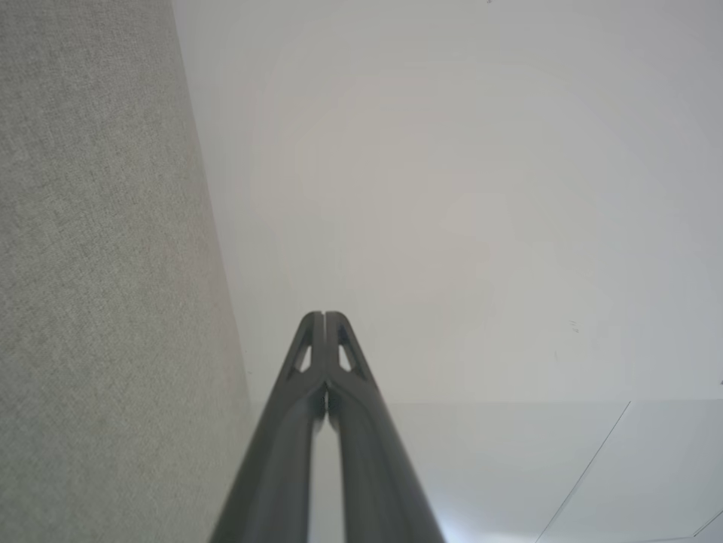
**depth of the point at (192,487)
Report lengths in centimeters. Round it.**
31 cm.

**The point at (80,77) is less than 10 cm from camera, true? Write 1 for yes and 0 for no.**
0

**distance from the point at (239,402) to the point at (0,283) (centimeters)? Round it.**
38 cm.

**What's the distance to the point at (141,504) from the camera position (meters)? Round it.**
0.22 m.

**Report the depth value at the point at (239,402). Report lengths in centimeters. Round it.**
47 cm.

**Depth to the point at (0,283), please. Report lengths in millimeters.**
132 mm.

